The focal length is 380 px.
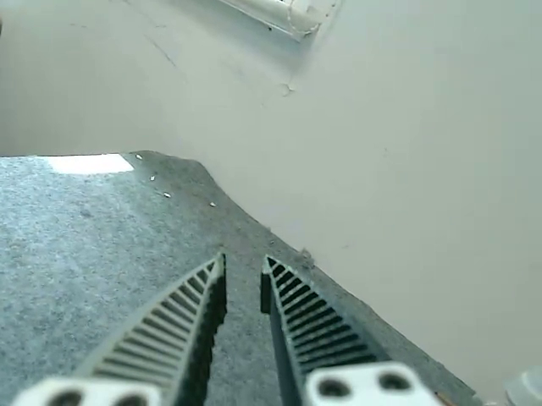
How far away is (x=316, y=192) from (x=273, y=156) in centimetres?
8.3

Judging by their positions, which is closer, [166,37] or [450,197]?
[450,197]

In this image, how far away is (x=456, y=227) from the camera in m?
0.445

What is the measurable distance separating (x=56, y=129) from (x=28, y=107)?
0.116 meters

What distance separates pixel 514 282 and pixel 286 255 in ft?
0.879

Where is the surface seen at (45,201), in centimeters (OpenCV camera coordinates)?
(-23.6, -0.3, 40.3)

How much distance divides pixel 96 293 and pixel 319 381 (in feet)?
0.978

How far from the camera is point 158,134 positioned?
67.1cm

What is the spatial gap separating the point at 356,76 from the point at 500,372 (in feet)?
1.278

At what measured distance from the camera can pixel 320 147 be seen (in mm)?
517

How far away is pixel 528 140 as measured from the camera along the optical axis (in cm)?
39.7

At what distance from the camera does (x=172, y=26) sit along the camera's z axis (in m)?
0.620

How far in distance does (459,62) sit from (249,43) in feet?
0.921

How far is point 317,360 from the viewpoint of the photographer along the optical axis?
8.6cm

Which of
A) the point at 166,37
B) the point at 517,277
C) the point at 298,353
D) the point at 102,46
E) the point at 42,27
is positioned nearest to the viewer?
the point at 298,353

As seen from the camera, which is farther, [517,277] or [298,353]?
[517,277]

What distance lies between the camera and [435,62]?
0.431 metres

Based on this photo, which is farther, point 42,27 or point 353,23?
point 42,27

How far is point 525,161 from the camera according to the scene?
0.401 metres

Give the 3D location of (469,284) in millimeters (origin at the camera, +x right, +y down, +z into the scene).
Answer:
(232, 93, 446)

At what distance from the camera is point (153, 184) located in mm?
532

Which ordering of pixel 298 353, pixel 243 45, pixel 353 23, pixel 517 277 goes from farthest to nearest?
pixel 243 45, pixel 353 23, pixel 517 277, pixel 298 353

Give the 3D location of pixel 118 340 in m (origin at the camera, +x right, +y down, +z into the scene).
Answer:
(-0.034, 0.031, 0.087)
